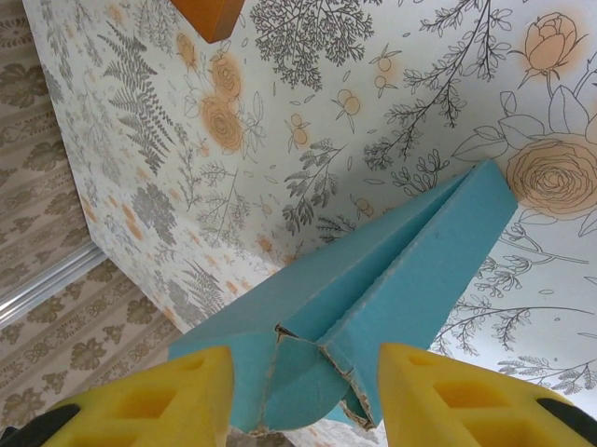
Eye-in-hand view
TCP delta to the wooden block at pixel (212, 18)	left by 50 mm, up by 90 mm and forward by 162 mm
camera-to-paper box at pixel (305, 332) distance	107 mm
